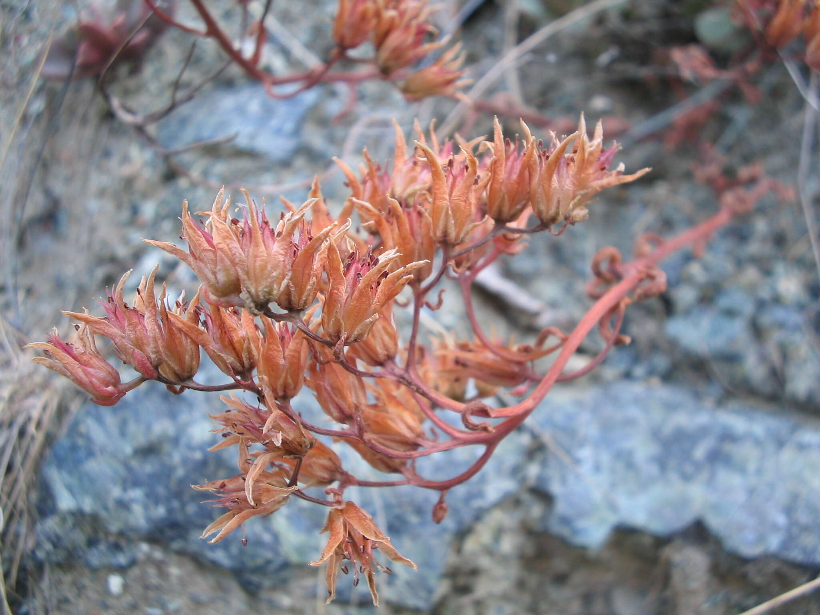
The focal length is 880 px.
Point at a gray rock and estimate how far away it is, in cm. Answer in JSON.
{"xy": [159, 501], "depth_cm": 16.6}
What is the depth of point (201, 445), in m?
0.173
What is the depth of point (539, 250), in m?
0.230
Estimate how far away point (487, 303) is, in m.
0.217
